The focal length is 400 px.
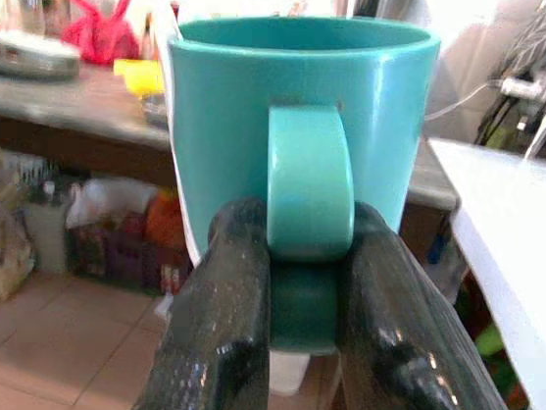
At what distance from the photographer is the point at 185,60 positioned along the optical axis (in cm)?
9.2

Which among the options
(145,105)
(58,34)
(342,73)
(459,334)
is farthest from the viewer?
(58,34)

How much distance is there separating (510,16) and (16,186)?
4.654 feet

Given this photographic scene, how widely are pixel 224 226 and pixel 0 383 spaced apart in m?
1.146

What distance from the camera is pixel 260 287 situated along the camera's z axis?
0.210 ft

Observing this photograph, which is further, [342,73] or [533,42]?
[533,42]

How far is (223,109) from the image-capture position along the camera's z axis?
0.091 meters

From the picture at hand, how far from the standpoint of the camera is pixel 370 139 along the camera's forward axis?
94 mm

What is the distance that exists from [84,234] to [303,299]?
4.318 ft

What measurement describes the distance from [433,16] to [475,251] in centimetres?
67.8

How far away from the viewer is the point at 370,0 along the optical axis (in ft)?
2.677

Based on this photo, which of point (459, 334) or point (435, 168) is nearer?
point (459, 334)

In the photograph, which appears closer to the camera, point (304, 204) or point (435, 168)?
point (304, 204)

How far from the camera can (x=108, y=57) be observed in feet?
3.015

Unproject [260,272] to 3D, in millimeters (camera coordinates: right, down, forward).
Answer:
(-2, 11, 67)

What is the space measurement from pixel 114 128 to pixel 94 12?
1.841 ft

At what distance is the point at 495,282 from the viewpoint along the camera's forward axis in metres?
0.360

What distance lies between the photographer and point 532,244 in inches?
16.00

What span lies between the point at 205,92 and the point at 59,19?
1.259 metres

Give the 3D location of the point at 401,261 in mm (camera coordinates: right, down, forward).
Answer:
(22, 9, 67)

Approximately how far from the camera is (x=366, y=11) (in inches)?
32.39

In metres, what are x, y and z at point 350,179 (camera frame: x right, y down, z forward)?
(0.014, -0.005, 0.072)

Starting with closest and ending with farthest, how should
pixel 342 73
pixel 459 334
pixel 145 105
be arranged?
pixel 459 334 < pixel 342 73 < pixel 145 105
